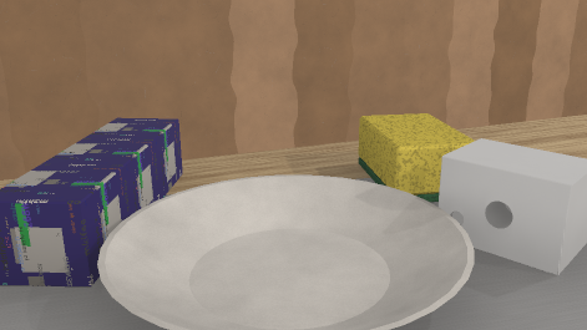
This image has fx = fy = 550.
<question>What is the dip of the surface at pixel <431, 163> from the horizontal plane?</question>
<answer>Roughly 90°</answer>
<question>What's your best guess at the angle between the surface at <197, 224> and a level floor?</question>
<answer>Roughly 32°</answer>
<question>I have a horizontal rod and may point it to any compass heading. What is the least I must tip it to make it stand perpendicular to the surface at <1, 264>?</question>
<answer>Roughly 0°</answer>
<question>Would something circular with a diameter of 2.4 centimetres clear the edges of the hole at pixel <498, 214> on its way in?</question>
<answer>No</answer>
